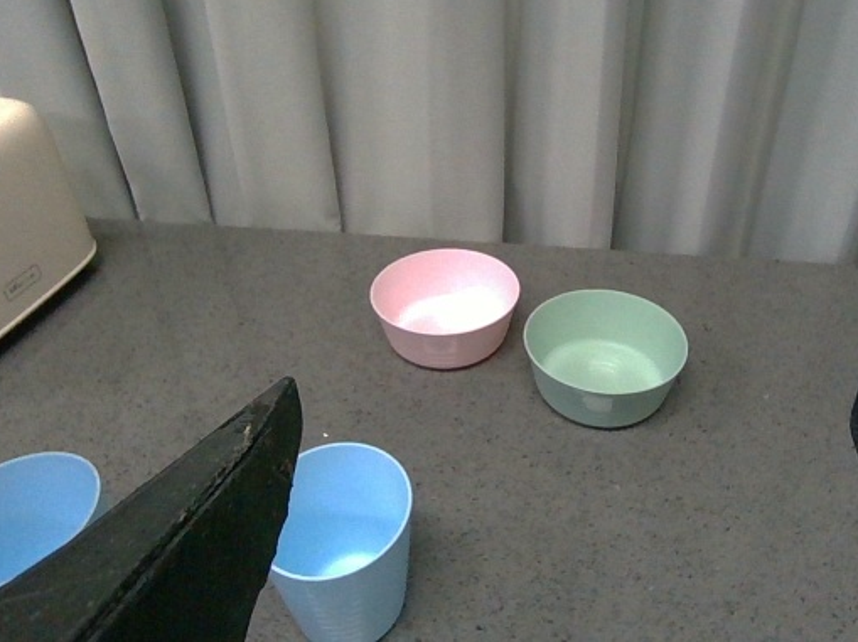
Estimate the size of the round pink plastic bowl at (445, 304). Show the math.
True size ≈ 11.2 cm
Edge pixels: (375, 308), (513, 308)
Size in pixels = 513 - 375 = 138 px
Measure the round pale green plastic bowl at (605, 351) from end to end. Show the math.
True size ≈ 11.3 cm
Edge pixels: (530, 358), (685, 358)
Size in pixels = 685 - 530 = 155 px
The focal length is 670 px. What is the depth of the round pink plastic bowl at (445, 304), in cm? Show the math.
Depth = focal length * true size / size in pixels = 670 * 11.2 / 138 = 54.4 cm
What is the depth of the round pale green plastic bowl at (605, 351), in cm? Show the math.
Depth = focal length * true size / size in pixels = 670 * 11.3 / 155 = 48.8 cm
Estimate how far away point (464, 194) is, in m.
0.67
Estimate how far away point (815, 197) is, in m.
0.67
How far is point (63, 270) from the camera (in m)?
0.59
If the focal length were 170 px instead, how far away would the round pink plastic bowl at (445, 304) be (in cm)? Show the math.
Depth = focal length * true size / size in pixels = 170 * 11.2 / 138 = 13.8 cm
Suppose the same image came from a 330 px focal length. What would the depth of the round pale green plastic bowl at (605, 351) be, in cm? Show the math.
Depth = focal length * true size / size in pixels = 330 * 11.3 / 155 = 24.1 cm
